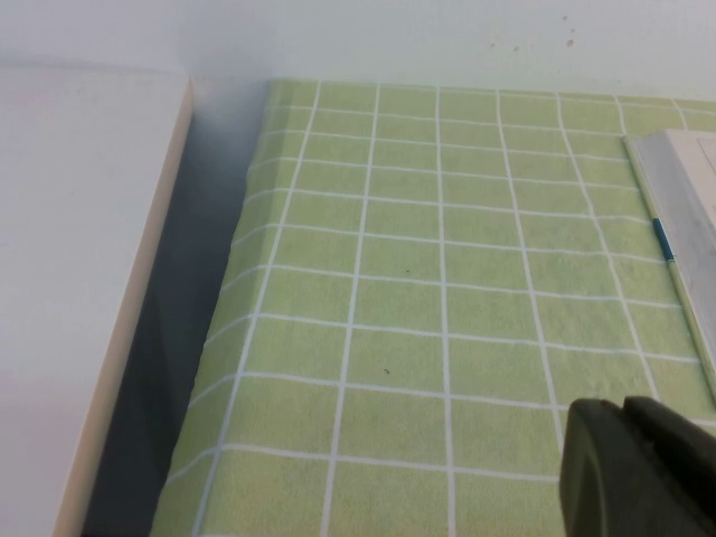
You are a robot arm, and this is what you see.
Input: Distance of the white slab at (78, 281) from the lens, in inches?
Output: About 15.2 inches
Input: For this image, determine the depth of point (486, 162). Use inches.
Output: About 19.8 inches
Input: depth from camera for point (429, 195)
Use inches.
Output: About 18.2 inches
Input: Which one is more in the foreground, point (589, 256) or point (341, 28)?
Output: Point (589, 256)
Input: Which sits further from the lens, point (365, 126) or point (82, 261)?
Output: Point (365, 126)
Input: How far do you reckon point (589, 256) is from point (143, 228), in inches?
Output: About 10.9 inches
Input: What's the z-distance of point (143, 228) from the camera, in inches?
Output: About 16.8 inches
